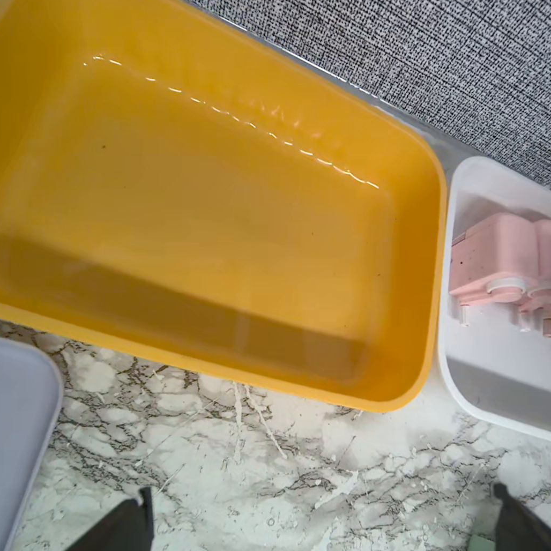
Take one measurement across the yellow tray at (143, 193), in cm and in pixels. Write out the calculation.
Actual size ~ 24.1 cm
Edges: (135, 354), (225, 24)
Size in the image = sqrt((225 - 135)**2 + (354 - 24)**2) = 342 px
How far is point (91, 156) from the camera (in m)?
0.286
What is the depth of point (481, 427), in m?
0.378
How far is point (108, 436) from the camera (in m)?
0.257
